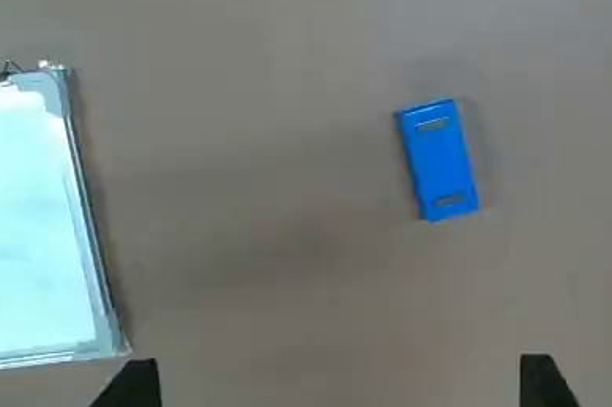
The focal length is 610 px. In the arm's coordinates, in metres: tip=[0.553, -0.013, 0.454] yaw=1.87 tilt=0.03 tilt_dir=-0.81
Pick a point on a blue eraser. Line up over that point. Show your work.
Blue eraser: pixel (431, 126)
Going straight down, the gripper lands at: (386, 142)
Offset right in the image ≈ 0.042 m
Offset up in the image ≈ 0.017 m
Image right, in the arm's axes = (cos(yaw), sin(yaw)) = (cos(1.87), sin(1.87)) = (-0.295, 0.956)
Image up, in the arm's axes = (-sin(yaw), cos(yaw)) = (-0.956, -0.295)
Move = offset right × image right + offset up × image up = 0.042 × (-0.295, 0.956) + 0.017 × (-0.956, -0.295) = (-0.029, 0.035) m
Goal = tip + move = (0.553, -0.013) + (-0.029, 0.035) = (0.524, 0.022) m
Length of the move = √((-0.029)² + 0.035²) = 0.045 m
Lined up to begin with (within 0.02 m)? 0.045 ≥ 0.02, so no
